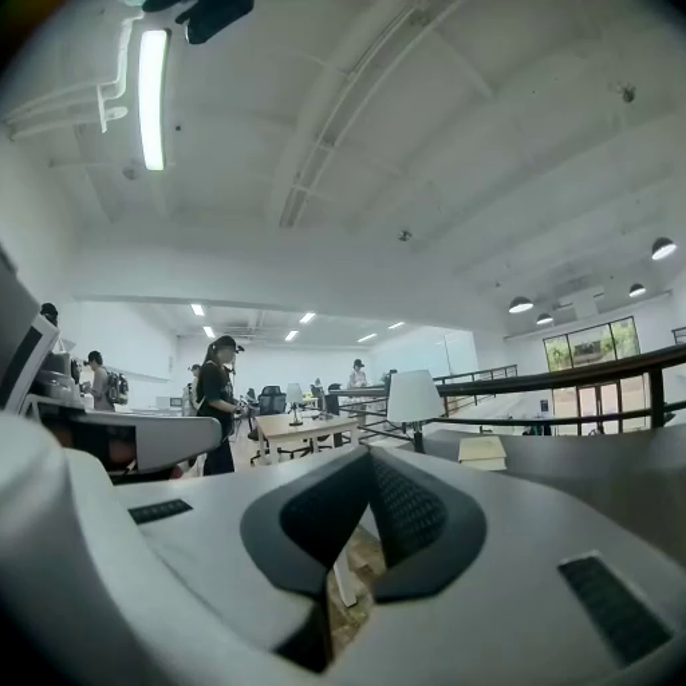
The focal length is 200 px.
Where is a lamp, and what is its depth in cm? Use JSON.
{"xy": [414, 397], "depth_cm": 66.2}
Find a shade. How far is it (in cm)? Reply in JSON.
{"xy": [295, 394], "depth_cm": 181.5}
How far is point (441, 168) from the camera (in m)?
2.090
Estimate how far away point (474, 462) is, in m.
0.552
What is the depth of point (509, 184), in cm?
222.7
